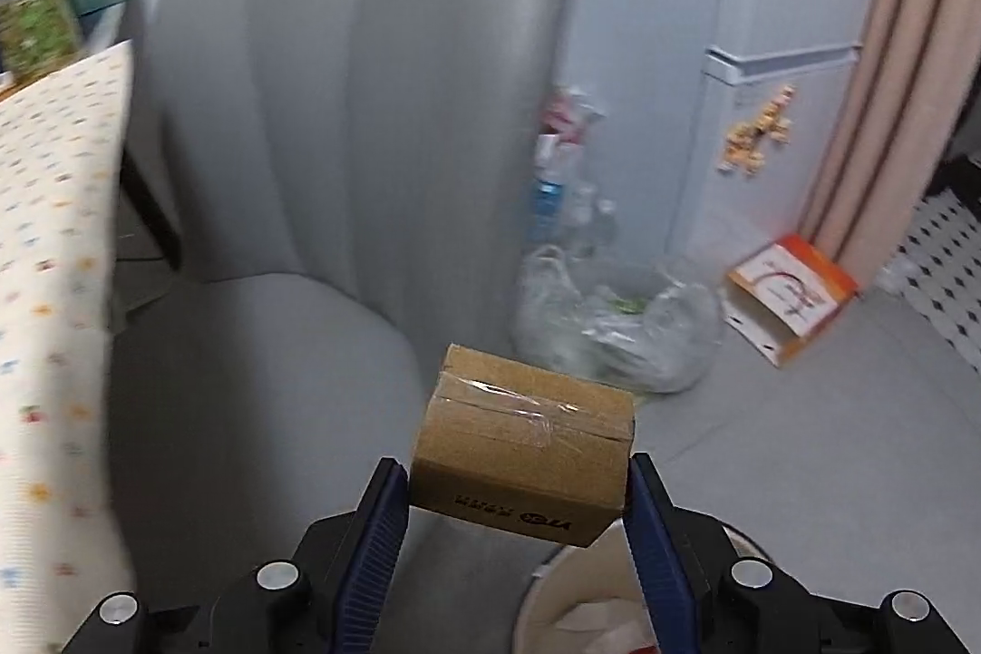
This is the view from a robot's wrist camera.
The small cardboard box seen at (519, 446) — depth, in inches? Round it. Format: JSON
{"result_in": 5}
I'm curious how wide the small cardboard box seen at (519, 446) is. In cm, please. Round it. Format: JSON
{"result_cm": 4}
